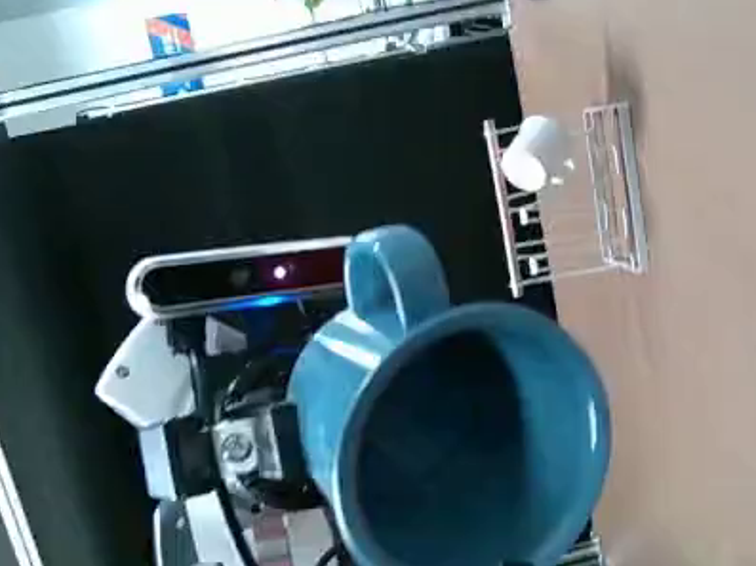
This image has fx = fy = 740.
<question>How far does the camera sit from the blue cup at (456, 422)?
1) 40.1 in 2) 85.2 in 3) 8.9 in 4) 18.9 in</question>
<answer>3) 8.9 in</answer>
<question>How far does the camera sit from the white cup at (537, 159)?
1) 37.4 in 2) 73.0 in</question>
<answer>1) 37.4 in</answer>
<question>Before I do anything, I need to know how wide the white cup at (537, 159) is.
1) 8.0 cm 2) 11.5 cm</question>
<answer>1) 8.0 cm</answer>
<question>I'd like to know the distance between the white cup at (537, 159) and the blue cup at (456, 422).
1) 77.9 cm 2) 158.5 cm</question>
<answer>1) 77.9 cm</answer>
